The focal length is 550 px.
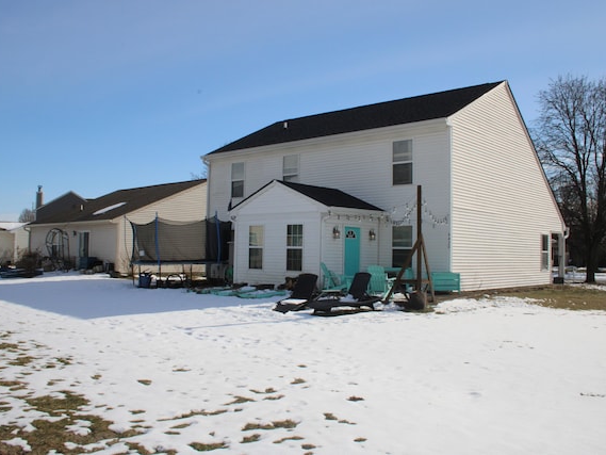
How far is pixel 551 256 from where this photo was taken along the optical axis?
22.3 metres

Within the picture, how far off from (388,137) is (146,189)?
20.7m

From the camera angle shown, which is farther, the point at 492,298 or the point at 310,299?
the point at 492,298

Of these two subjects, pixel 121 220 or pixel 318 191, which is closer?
pixel 318 191

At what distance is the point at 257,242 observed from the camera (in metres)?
17.8

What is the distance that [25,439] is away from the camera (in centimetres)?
414

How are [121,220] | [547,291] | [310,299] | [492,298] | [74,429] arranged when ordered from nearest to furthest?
[74,429], [310,299], [492,298], [547,291], [121,220]

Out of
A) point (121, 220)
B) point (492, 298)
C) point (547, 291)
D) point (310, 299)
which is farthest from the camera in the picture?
point (121, 220)

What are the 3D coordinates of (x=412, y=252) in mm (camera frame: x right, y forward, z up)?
(2631, 13166, -588)

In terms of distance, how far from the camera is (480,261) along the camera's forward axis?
17.7 meters

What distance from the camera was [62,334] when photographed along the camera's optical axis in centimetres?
895

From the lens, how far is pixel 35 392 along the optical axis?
5.41 metres

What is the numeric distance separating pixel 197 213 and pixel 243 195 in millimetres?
10116

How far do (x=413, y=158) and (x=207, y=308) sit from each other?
27.0ft

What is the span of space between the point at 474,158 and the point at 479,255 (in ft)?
10.2

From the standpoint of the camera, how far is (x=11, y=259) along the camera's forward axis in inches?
1311

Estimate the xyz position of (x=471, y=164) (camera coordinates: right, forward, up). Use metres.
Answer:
(5.30, 17.33, 1.98)

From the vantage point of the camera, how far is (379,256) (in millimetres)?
17648

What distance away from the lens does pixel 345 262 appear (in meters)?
16.5

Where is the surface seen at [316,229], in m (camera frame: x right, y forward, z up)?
(0.40, 15.96, -0.06)

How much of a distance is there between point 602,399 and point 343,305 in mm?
6608

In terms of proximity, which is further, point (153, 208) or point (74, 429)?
point (153, 208)

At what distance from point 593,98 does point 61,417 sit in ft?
107
